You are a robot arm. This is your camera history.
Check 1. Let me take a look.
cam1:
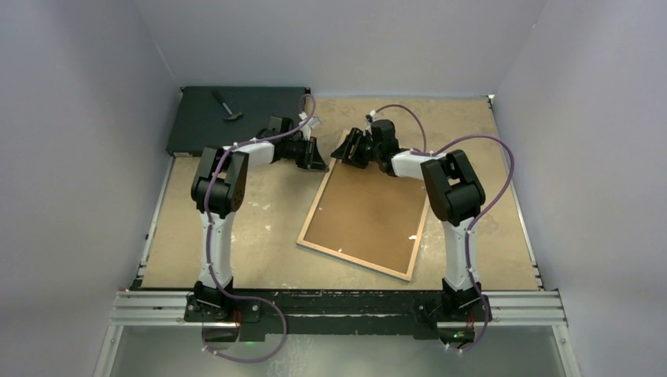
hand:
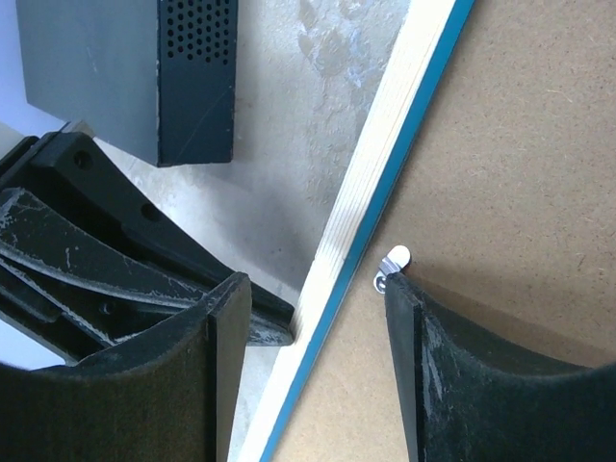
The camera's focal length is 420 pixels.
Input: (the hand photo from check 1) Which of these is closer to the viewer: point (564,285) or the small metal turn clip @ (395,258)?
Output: Point (564,285).
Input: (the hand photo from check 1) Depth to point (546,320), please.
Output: Around 0.119 m.
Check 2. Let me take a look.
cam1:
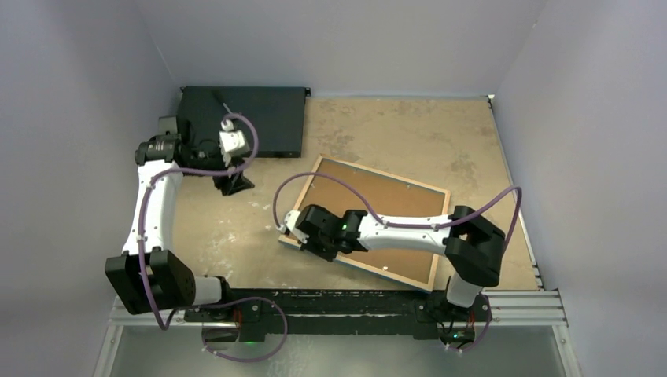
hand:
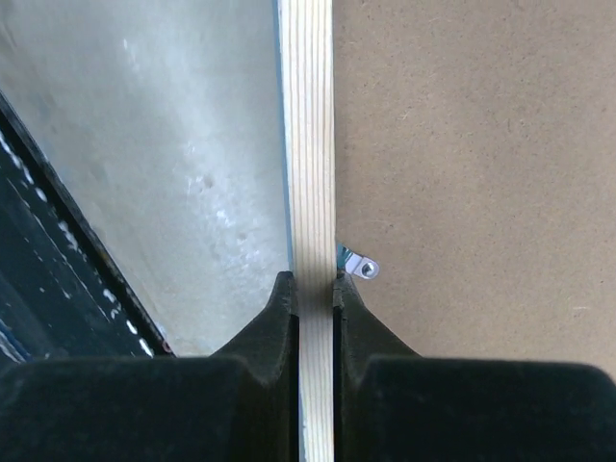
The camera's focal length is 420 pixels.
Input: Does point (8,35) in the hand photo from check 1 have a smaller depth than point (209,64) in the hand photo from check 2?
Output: No.
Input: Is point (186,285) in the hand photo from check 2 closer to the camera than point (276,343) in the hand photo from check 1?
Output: No.
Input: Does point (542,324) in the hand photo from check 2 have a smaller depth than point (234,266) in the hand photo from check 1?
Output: Yes.
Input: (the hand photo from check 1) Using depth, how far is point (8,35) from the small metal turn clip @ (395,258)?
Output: Around 0.599 m.
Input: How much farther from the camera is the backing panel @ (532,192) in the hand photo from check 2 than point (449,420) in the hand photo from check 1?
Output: 0.116 m.
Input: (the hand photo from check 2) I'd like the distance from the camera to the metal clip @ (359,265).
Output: Around 0.202 m.
